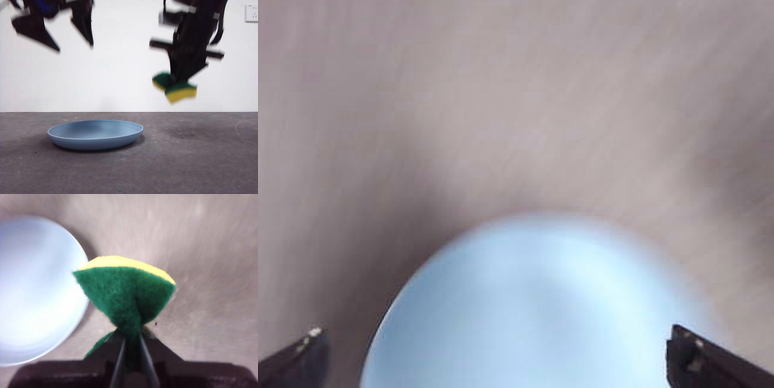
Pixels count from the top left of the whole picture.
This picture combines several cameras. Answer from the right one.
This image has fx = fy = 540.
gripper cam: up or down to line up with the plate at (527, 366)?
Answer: Down
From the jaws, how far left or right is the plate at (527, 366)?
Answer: Right 17 mm
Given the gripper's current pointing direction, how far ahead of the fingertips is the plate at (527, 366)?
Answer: 162 mm
